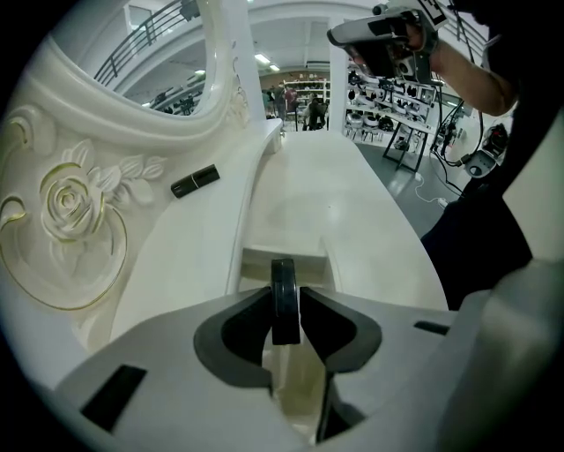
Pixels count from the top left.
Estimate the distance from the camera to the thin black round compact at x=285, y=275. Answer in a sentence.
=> The thin black round compact at x=285, y=275 has a depth from the camera of 106 millimeters.
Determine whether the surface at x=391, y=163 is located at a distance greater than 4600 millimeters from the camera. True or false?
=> false
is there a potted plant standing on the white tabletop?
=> no, there's no potted plant on it.
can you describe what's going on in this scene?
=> a gripper is holding a thin black item over a white vanity-style table with a carved rose decoration and a mirror. a small black tube lies on the table, and someone in dark clothes stands on the right holding up a handheld device. behind them is a big room with shelves full of equipment and a few people.
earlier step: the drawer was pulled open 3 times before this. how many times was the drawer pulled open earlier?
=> it was pulled open 3 times.
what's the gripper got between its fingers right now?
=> a thin, shiny black object
